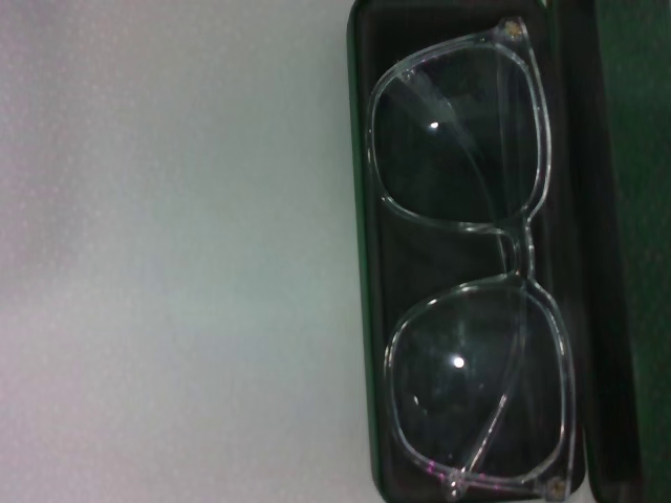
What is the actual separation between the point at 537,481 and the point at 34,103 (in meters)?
0.203

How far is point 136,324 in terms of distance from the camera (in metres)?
0.203

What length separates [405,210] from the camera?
20.7 centimetres

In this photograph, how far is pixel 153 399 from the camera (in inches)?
7.89

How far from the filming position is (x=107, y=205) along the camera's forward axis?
8.14 inches

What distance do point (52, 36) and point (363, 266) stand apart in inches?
5.06

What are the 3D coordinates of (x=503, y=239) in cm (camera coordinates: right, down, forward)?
(5.3, -0.4, 20.9)

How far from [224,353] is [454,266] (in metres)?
0.080

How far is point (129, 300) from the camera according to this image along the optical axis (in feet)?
0.668

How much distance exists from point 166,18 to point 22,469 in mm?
152

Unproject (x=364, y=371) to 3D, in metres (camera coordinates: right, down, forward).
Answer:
(0.007, 0.039, 0.209)

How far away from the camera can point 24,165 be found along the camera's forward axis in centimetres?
20.6

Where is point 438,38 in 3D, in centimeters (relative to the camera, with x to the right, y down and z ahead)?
(3.2, -7.1, 21.0)

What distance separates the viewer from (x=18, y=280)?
0.201 metres

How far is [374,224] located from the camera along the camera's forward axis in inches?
8.12

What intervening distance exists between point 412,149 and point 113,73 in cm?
10.2

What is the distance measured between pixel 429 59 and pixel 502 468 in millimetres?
135

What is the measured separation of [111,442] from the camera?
0.648 ft
